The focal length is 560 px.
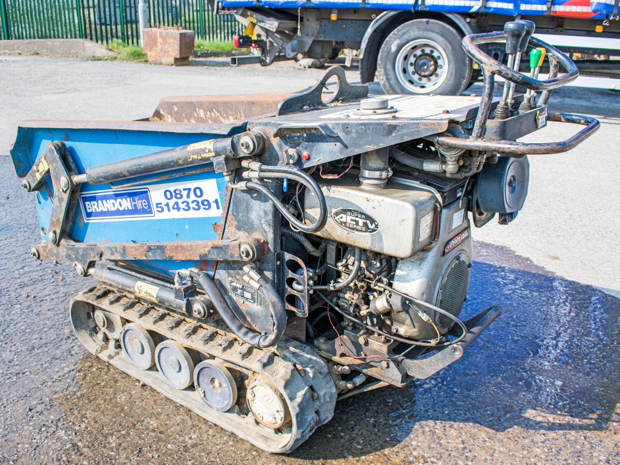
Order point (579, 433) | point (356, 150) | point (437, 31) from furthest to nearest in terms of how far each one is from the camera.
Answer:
1. point (437, 31)
2. point (579, 433)
3. point (356, 150)

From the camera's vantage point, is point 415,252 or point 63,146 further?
point 63,146

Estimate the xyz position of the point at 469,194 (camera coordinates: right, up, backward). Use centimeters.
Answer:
(86, 20, -302)

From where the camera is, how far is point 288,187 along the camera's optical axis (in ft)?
9.34

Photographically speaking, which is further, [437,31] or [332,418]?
[437,31]

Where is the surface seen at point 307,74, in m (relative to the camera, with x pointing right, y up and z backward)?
(-0.07, 3.94, -14.02)

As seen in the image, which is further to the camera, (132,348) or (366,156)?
(132,348)

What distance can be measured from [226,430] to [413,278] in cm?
129

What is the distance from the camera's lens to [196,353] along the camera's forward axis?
3.22m

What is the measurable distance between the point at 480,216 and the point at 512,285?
68.1 inches

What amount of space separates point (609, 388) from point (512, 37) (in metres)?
2.28

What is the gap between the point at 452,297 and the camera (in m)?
3.04

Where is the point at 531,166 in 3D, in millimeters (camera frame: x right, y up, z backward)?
(2981, 894, -7592)

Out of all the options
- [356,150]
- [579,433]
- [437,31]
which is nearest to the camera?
[356,150]

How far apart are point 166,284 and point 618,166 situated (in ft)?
21.2

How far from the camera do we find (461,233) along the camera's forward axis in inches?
118

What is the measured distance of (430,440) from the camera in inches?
117

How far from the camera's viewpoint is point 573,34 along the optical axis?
359 inches

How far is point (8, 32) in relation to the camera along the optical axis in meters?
17.6

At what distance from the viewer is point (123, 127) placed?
3036 millimetres

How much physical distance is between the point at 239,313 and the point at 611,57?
12.7 meters

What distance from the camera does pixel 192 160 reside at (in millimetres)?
2765

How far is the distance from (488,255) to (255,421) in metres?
2.98
